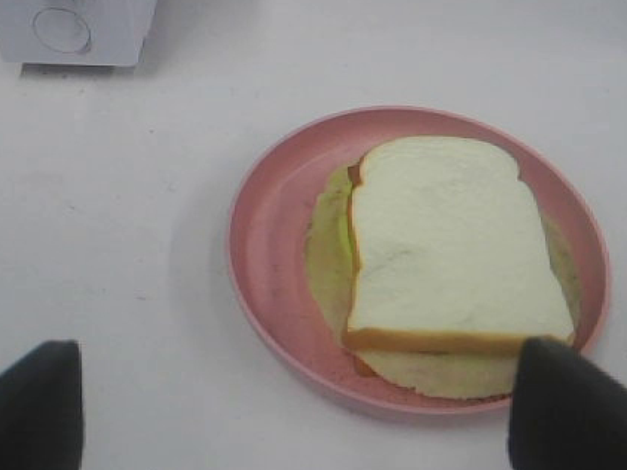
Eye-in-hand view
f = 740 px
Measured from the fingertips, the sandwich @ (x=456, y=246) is 10.6 inches away.
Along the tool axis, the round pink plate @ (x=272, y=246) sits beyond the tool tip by 11.4 inches.
